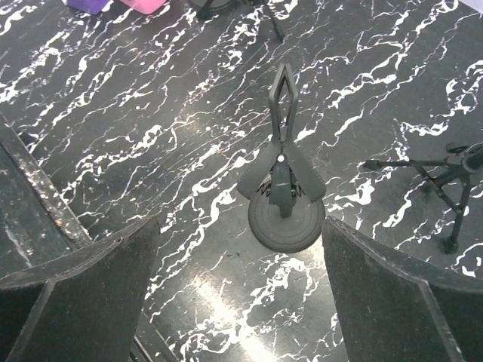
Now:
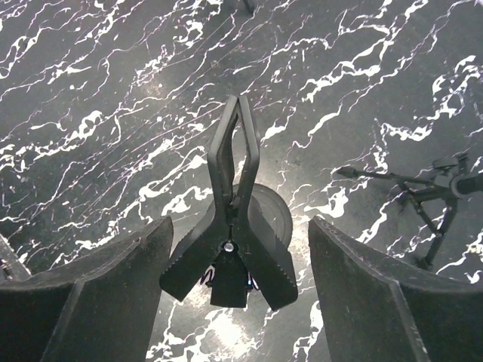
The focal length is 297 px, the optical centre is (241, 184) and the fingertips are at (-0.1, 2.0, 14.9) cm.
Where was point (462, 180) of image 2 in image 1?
[472, 158]
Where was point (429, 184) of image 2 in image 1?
[443, 164]
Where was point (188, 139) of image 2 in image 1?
[232, 144]
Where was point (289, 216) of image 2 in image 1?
[321, 204]
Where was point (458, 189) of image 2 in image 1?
[469, 166]
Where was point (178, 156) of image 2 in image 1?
[224, 158]
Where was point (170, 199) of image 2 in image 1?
[218, 193]
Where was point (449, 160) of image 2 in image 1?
[459, 143]
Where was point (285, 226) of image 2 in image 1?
[318, 212]
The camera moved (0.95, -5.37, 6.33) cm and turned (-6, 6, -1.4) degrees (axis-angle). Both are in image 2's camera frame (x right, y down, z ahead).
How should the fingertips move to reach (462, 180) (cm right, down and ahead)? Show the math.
In image 1: (472, 158)
Lens distortion: small
Without the rotation = (472, 158) rotated by (6, -6, 1.4) degrees = (429, 134)
Shift in y = 134 - 180 = -46 px
Pixels from centre = 134 - 184 = -50 px
Depth = (focal length * move down - pixels from centre * move ahead) / shift = (297 * (-5.37) - (-50) * 6.33) / (-46) = (-1594.89 - (-316.5)) / (-46) = -1278.39 / (-46) = 27.8 cm
Right of the camera ≈ 21.0 cm
Down from the camera ≈ -0.3 cm
Offset = (right, down, depth) - fingertips = (21.0, -0.3, 27.8) - (-0.1, 2.0, 14.9) = (21.1, -2.3, 12.9) cm
Is that point where the fingertips would close? no
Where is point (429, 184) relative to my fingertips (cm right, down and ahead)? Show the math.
In image 1: (443, 164)
Lens distortion: small
Without the rotation = (443, 164) rotated by (6, -6, 1.4) degrees = (403, 139)
Shift in y = 139 - 184 = -45 px
Pixels from centre = 139 - 184 = -45 px
Depth = (focal length * move down - pixels from centre * move ahead) / shift = (297 * (-5.37) - (-45) * 6.33) / (-45) = (-1594.89 - (-284.85)) / (-45) = -1310.04 / (-45) = 29.1 cm
Right of the camera = (x - centre x) * depth / focal length = (429 - 241) * 29.1 / 297 = 18.4 cm
Down from the camera = (y - centre y) * depth / focal length = (184 - 184) * 29.1 / 297 = 0.0 cm
Offset = (right, down, depth) - fingertips = (18.4, 0.0, 29.1) - (-0.1, 2.0, 14.9) = (18.5, -2.0, 14.2) cm
Is that point where the fingertips would close? no
